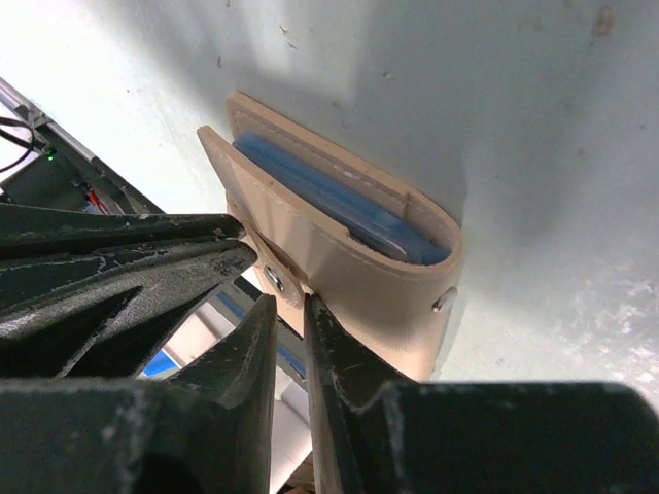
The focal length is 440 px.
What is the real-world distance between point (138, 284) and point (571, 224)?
102 millimetres

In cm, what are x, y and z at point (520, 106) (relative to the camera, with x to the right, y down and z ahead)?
(2.7, -2.0, 6.5)

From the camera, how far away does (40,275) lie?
0.103 m

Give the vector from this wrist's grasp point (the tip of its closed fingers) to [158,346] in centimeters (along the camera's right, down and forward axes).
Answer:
(-4.2, 1.4, -1.0)

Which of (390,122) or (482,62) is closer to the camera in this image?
(482,62)

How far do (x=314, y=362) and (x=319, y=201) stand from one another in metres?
0.037

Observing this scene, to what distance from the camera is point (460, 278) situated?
0.347 ft

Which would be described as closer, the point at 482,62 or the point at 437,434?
the point at 437,434

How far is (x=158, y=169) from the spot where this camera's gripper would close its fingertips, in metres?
0.125

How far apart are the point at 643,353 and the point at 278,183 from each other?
8.0 cm

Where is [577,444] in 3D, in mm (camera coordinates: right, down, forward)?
(18, 14, 33)

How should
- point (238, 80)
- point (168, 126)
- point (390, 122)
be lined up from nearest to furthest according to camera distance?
point (390, 122)
point (238, 80)
point (168, 126)

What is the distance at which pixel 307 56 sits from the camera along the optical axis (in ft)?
0.288

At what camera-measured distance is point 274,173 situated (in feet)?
0.370

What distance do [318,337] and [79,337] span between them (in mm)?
70

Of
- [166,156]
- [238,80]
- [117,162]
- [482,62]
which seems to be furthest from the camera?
[117,162]

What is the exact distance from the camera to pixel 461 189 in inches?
3.34

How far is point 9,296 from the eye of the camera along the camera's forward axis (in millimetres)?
96

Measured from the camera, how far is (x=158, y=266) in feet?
0.382

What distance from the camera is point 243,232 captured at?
140 mm

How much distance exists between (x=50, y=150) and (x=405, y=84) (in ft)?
1.383

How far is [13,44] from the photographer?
0.873 feet

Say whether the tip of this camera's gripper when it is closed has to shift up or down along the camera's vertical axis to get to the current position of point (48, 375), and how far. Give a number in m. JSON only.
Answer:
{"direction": "down", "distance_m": 0.019}

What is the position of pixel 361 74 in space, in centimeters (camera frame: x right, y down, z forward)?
(0.6, -3.1, 8.1)

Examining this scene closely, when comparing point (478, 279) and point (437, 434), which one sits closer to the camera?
point (437, 434)

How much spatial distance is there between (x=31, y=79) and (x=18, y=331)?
0.933ft

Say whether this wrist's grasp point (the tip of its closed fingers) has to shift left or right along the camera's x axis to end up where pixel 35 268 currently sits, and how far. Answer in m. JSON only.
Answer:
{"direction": "left", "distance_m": 0.059}
